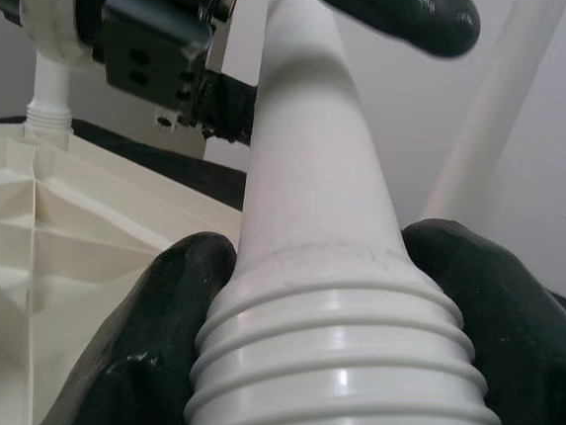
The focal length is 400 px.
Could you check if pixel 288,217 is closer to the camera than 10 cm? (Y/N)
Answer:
Y
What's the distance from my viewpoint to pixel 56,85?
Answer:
Pixel 56,85 sits about 50.3 cm away.
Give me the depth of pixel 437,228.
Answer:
Around 7.9 cm.
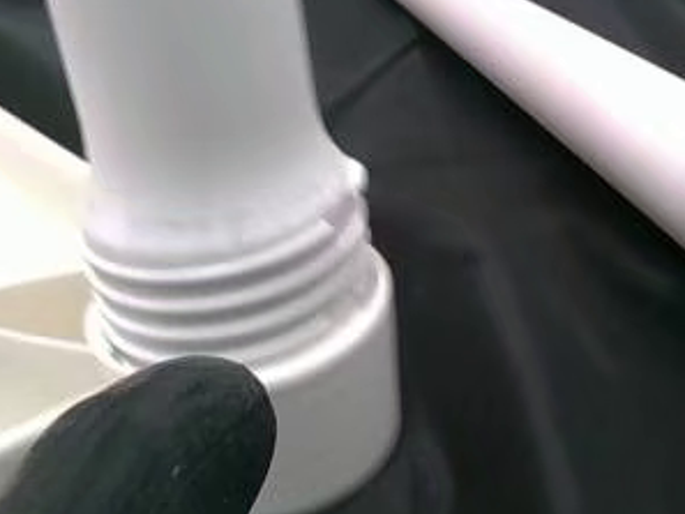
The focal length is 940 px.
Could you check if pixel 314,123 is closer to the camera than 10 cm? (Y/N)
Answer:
N
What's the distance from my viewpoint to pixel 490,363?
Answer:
Pixel 490,363 sits about 20.0 cm away.
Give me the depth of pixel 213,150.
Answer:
Around 14.8 cm.
